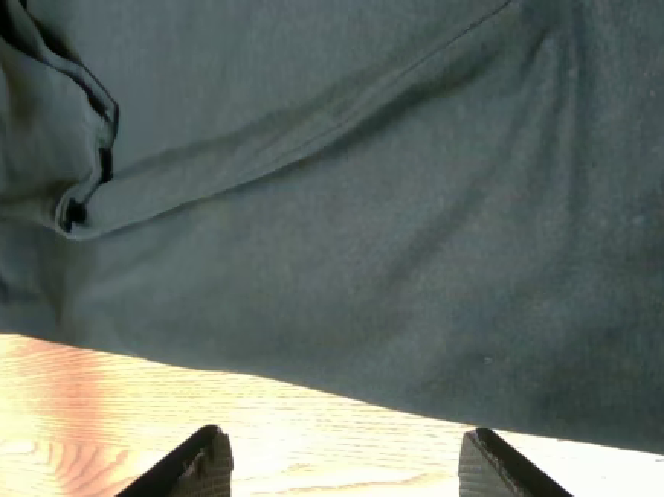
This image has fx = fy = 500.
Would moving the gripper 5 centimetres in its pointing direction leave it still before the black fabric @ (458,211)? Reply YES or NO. YES
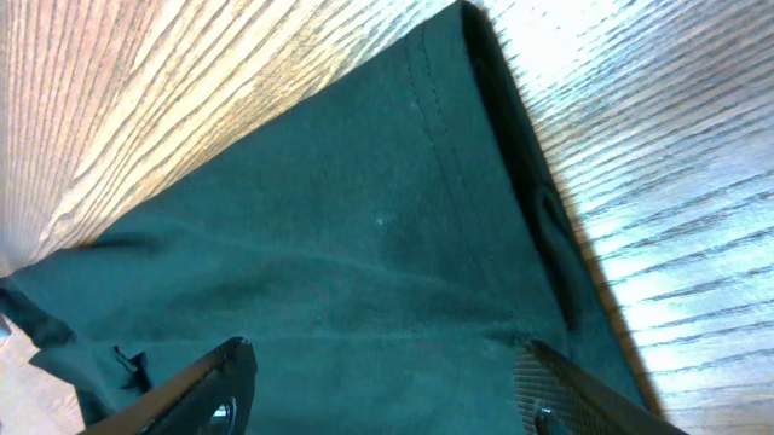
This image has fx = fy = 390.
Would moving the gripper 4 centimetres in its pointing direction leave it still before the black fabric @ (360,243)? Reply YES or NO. YES
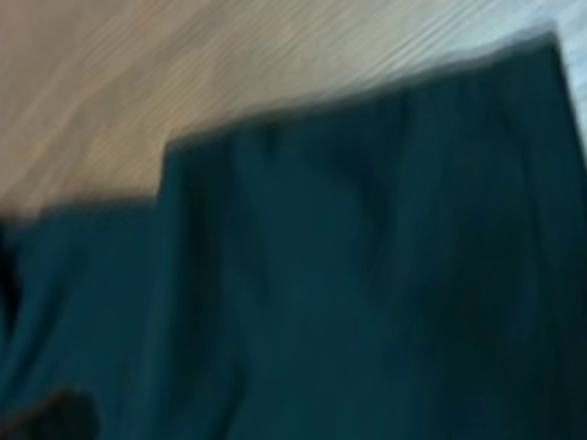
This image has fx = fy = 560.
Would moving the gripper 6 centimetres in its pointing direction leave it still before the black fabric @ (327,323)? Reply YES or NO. YES
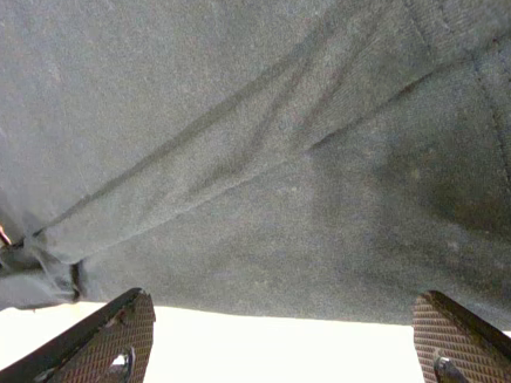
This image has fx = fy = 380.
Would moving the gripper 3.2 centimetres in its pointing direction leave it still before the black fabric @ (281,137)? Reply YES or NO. YES
